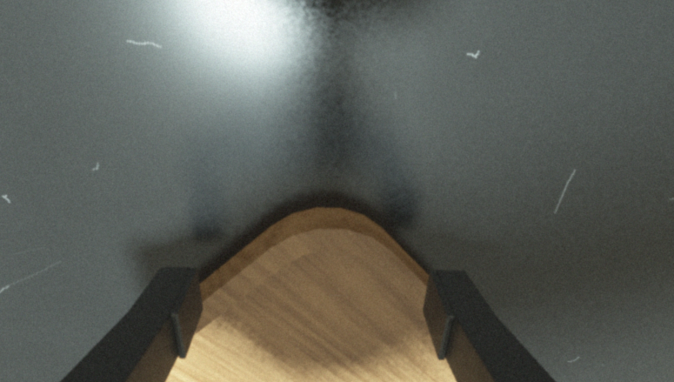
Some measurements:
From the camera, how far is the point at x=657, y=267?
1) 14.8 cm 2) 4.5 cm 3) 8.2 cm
1) 14.8 cm
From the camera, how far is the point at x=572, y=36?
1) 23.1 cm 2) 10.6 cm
2) 10.6 cm
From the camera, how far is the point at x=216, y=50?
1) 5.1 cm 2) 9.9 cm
2) 9.9 cm
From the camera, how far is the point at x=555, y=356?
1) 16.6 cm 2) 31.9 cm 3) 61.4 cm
1) 16.6 cm
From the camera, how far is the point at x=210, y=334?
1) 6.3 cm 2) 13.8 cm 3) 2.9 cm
2) 13.8 cm
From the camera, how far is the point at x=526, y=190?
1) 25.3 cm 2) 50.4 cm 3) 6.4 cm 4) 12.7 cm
4) 12.7 cm
